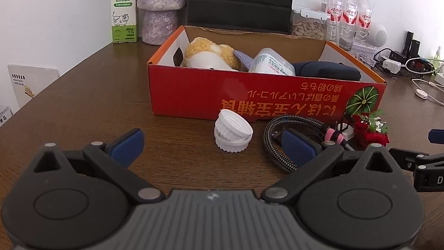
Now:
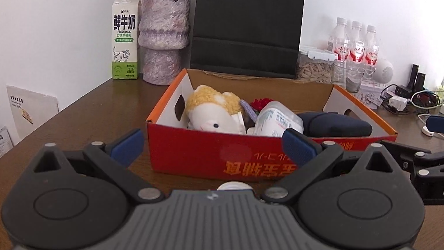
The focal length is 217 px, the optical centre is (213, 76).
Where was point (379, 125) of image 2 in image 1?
[369, 76]
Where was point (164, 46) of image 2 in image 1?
[162, 7]
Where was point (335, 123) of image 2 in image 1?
[325, 66]
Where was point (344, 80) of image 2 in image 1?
[337, 39]
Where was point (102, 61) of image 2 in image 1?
[102, 28]
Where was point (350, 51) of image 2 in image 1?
[343, 12]
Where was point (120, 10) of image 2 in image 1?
out of view
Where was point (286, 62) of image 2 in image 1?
[279, 19]
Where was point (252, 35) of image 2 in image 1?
out of view
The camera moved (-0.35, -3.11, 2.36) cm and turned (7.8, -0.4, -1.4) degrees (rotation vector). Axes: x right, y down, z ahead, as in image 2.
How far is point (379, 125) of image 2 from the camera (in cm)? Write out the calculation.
Match in image 1: (369, 76)
Lens distortion: too large to triangulate
Depth ≈ 25.0 cm
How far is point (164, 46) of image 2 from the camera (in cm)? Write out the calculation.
Match in image 1: (162, 7)
Lens distortion: too large to triangulate
Depth ≈ 49.5 cm
